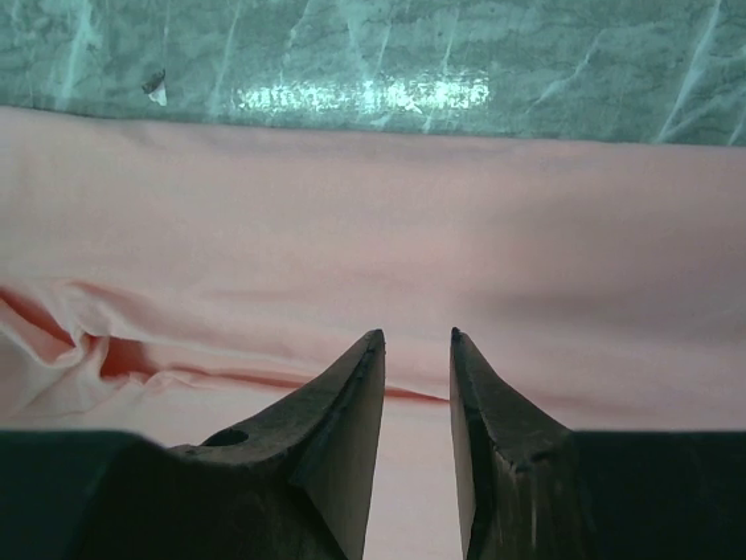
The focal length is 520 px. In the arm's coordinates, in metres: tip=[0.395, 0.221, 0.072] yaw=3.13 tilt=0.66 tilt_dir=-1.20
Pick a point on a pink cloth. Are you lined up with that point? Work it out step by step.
Pink cloth: pixel (192, 268)
Where the gripper would land if it went straight down: (462, 288)
Error right in the image ≈ -0.123 m
Error up in the image ≈ 0.001 m
Image right, in the arm's axes = (cos(yaw), sin(yaw)) = (cos(3.13), sin(3.13)) = (-1.000, 0.012)
Image up, in the arm's axes = (-sin(yaw), cos(yaw)) = (-0.012, -1.000)
Move = error right * image right + error up * image up = -0.123 * (-1.000, 0.012) + 0.001 * (-0.012, -1.000) = (0.123, -0.002) m
Goal = tip + move = (0.395, 0.221) + (0.123, -0.002) = (0.518, 0.219) m
Distance to move = sqrt(0.123^2 + (-0.002)^2) = 0.123 m
Lined up (within 0.02 m)? 0.123 >= 0.02, so no
